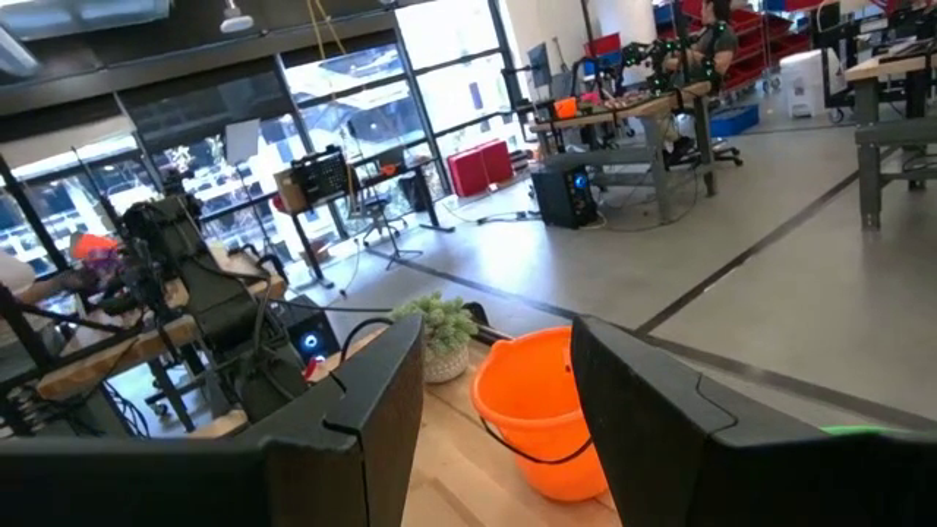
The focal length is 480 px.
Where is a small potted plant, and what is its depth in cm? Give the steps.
Pixel: (450, 328)
Opposite edges: (421, 297), (461, 372)
Span in pixels = sqrt((461 - 421)^2 + (372 - 297)^2) = 85 px
Actual span: about 13.8 cm
Distance = focal length * actual span / span in pixels = 480 * 13.8 / 85 = 77.9 cm
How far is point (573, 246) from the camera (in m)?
3.593
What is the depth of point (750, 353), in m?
1.900
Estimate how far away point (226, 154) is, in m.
4.273
